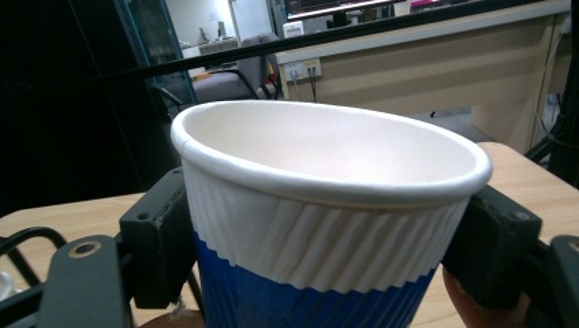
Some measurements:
Q: Now find how far the surface at (443, 30) is from the surface at (49, 151).
A. 0.92 m
B. 1.71 m
C. 5.84 m
D. 3.16 m
A: B. 1.71 m
Q: I'd like to know which is nearer the camera: the surface at (49, 151) or the surface at (168, 260).
A. the surface at (168, 260)
B. the surface at (49, 151)
A: A. the surface at (168, 260)
Q: Find the distance between the surface at (443, 30) and the camera.
A. 5.24 m
B. 2.61 m
C. 1.30 m
A: C. 1.30 m
Q: the depth at the surface at (32, 73)?
A. 0.61 m
B. 1.10 m
A: B. 1.10 m
